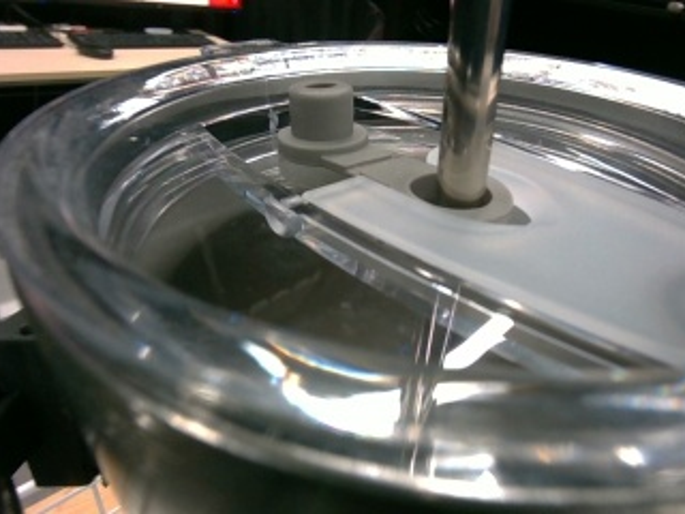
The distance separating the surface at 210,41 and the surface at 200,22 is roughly 15 cm.
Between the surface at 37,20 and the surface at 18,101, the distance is 30 cm.
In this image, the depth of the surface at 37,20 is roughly 146 cm.
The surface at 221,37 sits 176 cm from the camera.
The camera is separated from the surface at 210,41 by 162 cm.
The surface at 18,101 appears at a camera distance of 162 cm.
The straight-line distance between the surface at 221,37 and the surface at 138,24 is 28 cm.
